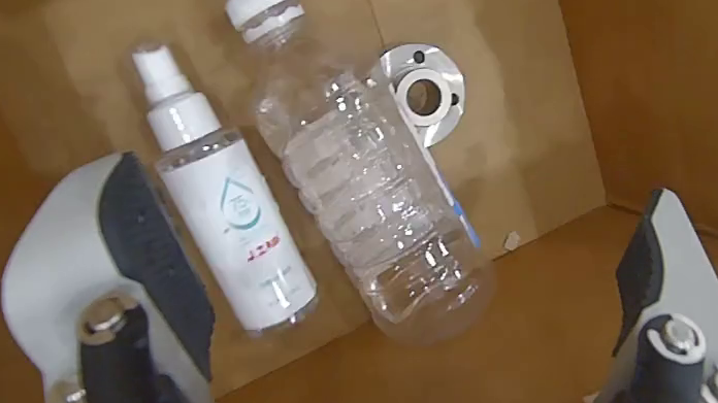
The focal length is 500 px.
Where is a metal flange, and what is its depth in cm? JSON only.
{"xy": [424, 96], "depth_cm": 25.4}
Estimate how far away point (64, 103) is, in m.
0.215
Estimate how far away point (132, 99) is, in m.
0.225
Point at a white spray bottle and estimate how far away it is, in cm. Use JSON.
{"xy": [225, 196], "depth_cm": 20.6}
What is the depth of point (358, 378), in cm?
23.7
